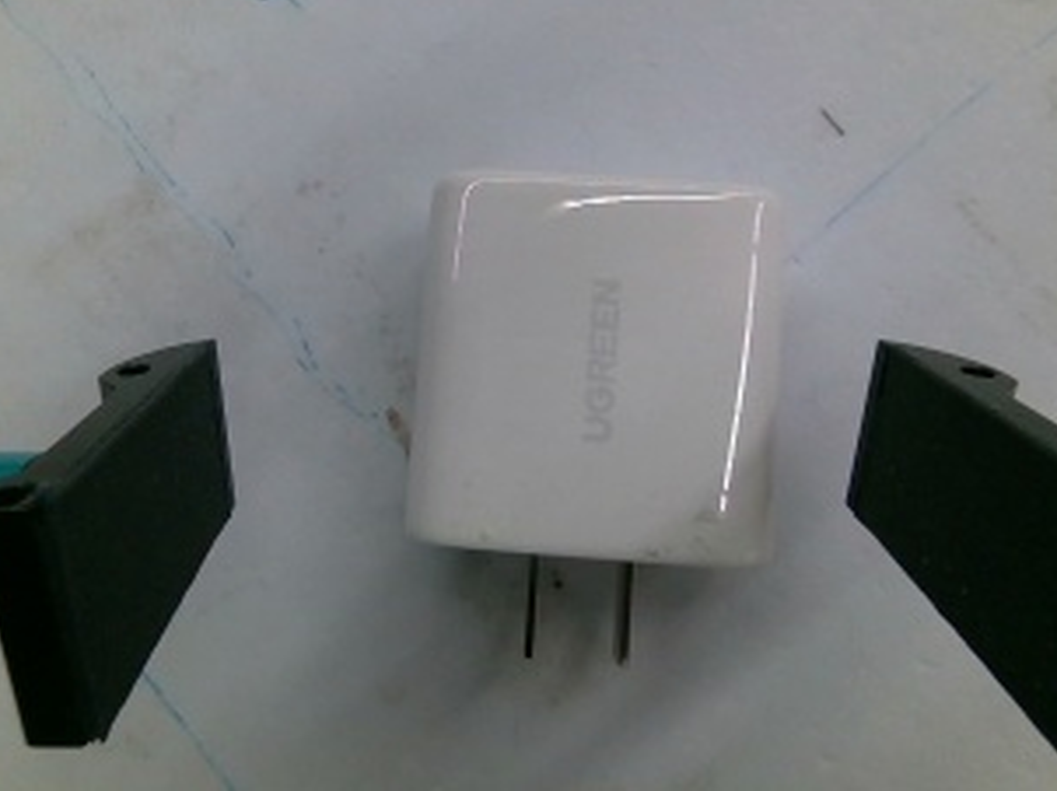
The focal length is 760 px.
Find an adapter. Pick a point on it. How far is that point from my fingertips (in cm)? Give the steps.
Where the fingertips would meet: at (537, 421), depth ≈ 11.4 cm
Adapter: at (603, 302), depth ≈ 9.8 cm
Forward = object depth − fingertip depth = 9.8 − 11.4 = -1.6 cm
Right of the fingertips ≈ 0.7 cm
Down from the fingertips ≈ -1.6 cm
Straight-line distance = √(forward² + right² + down²) = √((-1.6)² + 0.7² + (-1.6)²) = 2.4 cm
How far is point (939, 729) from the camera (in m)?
0.114
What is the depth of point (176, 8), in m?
0.134
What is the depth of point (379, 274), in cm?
12.7
